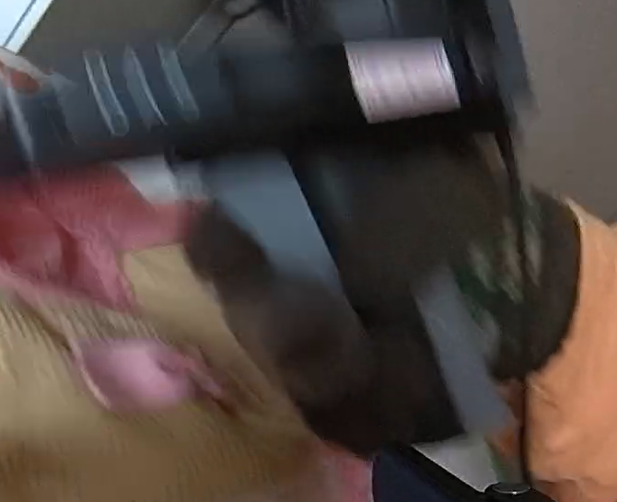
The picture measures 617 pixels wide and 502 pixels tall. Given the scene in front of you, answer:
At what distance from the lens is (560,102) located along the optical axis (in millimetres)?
1183

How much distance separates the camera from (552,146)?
1.210 metres

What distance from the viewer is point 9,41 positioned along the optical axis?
72.5 centimetres

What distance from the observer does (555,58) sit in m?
1.158
